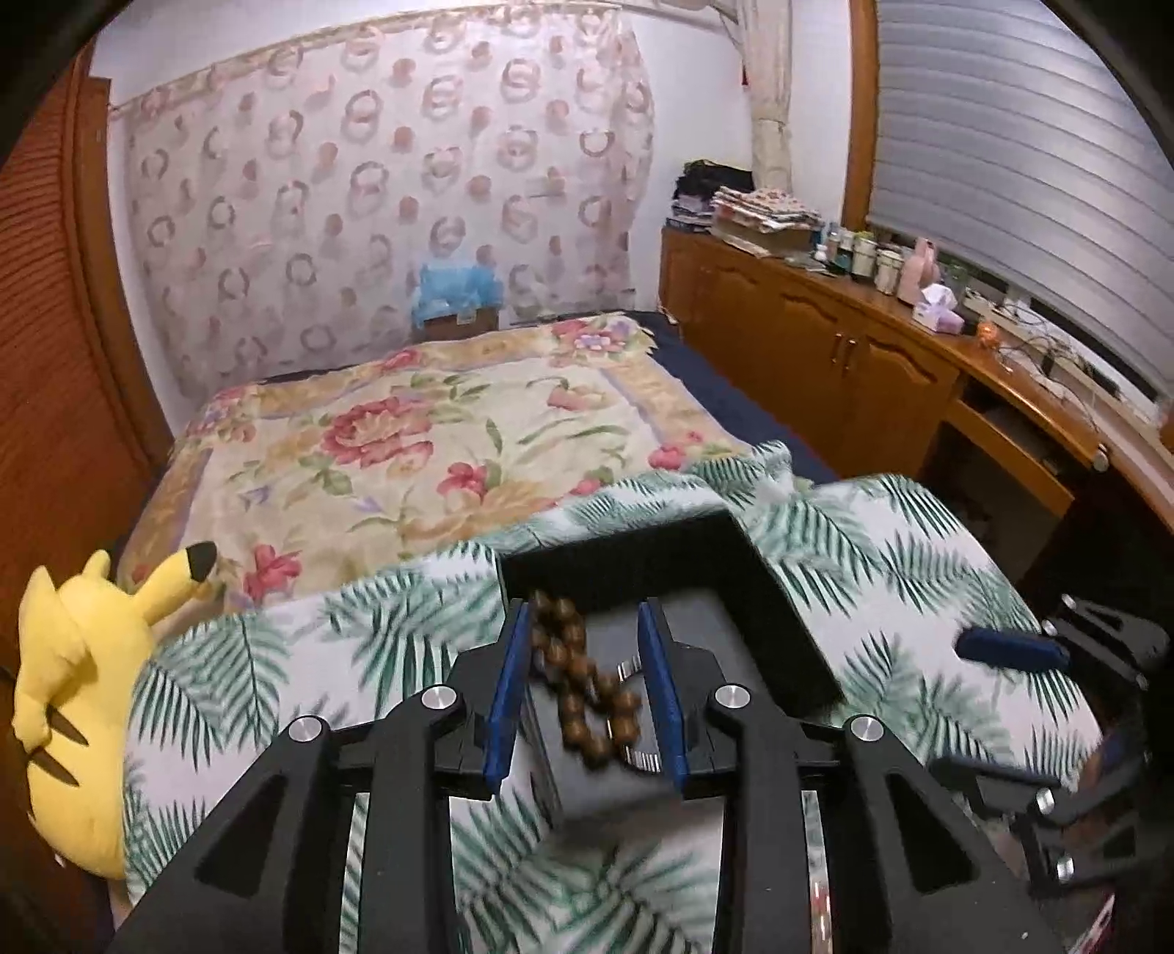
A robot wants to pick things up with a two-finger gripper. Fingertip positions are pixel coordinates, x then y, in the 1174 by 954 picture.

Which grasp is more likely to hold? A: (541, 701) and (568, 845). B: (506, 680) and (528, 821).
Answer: A

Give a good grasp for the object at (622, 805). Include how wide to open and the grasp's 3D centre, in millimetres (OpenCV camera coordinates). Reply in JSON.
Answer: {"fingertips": [[526, 825], [586, 762]], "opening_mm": 39, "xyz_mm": [-12, 124, 161]}

